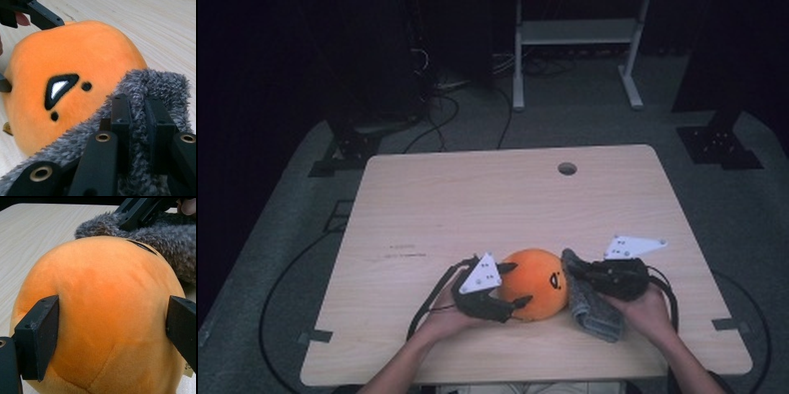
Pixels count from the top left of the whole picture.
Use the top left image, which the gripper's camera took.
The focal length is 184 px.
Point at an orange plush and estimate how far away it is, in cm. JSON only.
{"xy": [73, 70], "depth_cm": 13.2}
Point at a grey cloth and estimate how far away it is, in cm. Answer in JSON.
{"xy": [157, 89], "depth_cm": 10.1}
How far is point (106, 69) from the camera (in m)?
0.131
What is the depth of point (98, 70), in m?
0.131
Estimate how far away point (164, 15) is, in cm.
35.4
